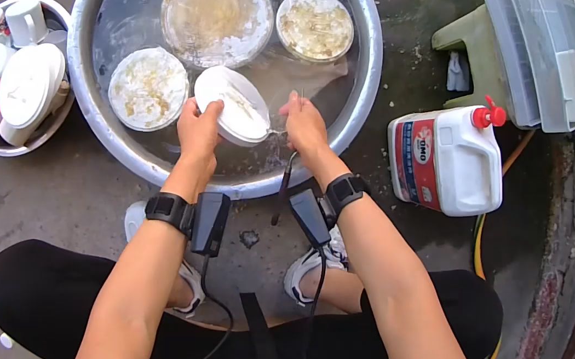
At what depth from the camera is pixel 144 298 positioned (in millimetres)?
302

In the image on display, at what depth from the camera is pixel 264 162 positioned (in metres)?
0.566

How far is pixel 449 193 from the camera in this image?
537mm

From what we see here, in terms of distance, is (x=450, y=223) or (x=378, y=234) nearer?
(x=378, y=234)

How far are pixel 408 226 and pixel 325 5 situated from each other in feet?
1.740

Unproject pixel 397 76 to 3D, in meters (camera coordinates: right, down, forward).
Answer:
(0.264, -0.229, 0.731)

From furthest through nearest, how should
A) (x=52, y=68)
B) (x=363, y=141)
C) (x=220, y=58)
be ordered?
(x=363, y=141)
(x=220, y=58)
(x=52, y=68)

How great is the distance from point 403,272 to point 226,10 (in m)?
0.494

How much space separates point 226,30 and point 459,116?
42.8 centimetres

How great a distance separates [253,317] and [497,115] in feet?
1.661

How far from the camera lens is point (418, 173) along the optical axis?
61.2 cm

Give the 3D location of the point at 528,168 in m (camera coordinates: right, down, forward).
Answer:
(0.727, -0.008, 0.815)

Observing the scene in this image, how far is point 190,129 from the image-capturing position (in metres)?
0.427

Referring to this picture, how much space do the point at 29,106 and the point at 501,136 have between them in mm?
1099

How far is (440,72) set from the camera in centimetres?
74.9

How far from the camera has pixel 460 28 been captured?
0.613m

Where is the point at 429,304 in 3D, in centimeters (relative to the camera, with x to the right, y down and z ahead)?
(13.9, 11.9, 28.6)

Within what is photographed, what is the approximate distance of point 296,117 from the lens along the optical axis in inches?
18.44

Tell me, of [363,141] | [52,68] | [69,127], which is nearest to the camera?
[52,68]

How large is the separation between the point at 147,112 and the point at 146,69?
0.077 meters

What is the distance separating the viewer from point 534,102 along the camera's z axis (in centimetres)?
46.8
